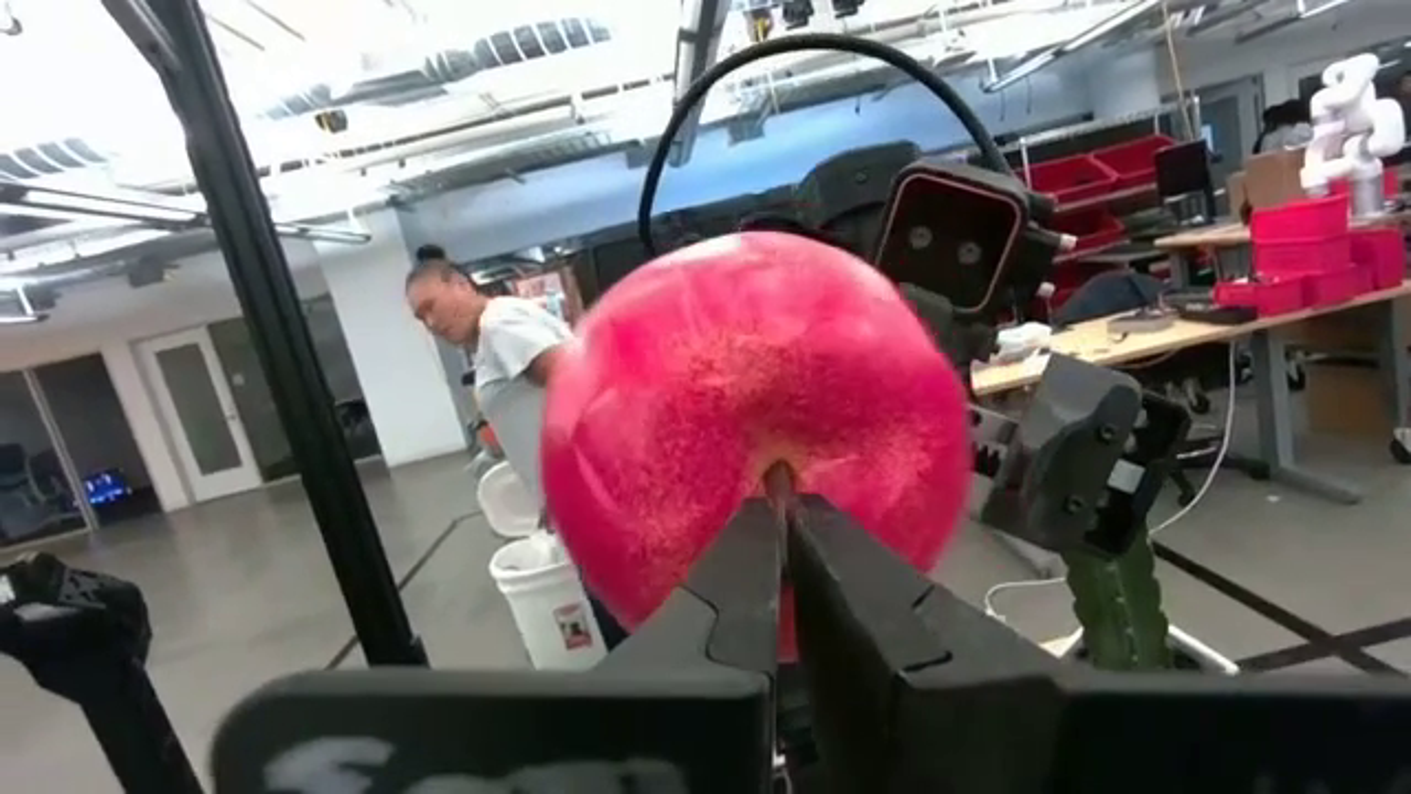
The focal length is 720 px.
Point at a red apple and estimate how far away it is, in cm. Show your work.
Location: (752, 360)
Opposite edges: (544, 458), (955, 377)
Size in the image = √((955 − 544)² + (458 − 377)²) = 419 px
Physical size ≈ 7.3 cm
Distance = focal length × physical size ÷ size in the image = 720 × 7.3 ÷ 419 = 12.5 cm
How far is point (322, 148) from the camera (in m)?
4.425
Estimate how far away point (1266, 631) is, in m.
2.063
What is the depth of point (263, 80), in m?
3.624
